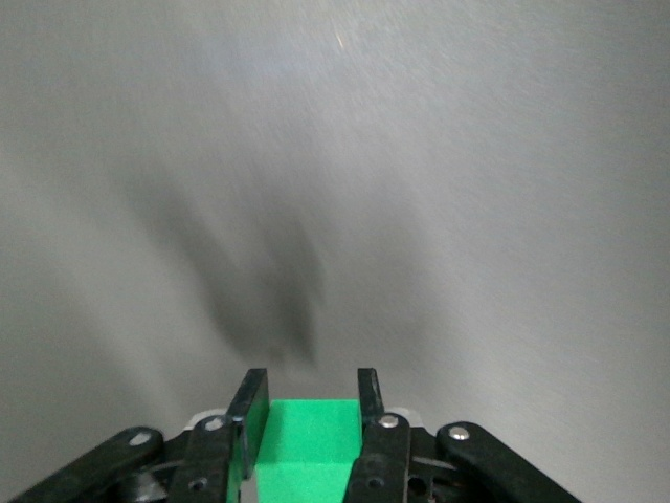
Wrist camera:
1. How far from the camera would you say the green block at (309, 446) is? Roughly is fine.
130 mm or so.
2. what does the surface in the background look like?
plain, smooth grey, like brushed metal
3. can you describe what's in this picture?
a black two-fingered gripper holds a bright green block over a plain, shiny grey surface with blurry shadows on it.
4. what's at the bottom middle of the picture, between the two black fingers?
a bright green block
